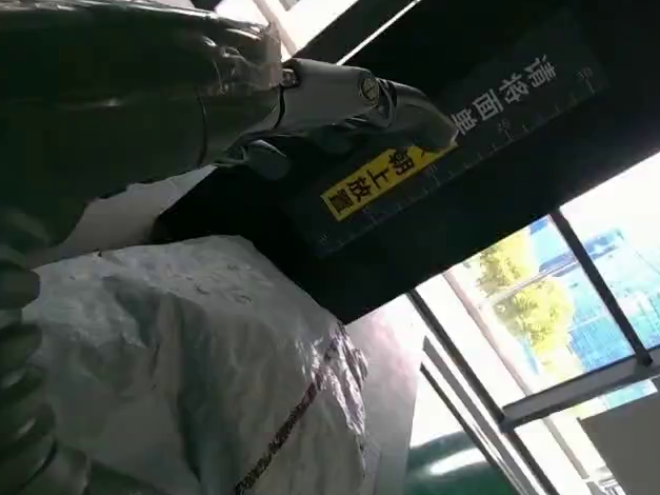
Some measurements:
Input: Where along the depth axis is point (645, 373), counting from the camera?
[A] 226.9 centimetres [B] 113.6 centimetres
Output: [B] 113.6 centimetres
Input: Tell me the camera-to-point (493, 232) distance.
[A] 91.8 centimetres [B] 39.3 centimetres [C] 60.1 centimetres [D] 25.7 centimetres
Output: [D] 25.7 centimetres
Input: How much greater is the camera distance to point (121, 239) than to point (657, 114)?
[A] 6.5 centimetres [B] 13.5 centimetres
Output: [A] 6.5 centimetres
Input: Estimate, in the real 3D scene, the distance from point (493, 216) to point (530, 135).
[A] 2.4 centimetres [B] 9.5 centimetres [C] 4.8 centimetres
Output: [C] 4.8 centimetres
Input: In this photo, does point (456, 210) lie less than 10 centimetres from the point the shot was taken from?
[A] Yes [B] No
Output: [B] No
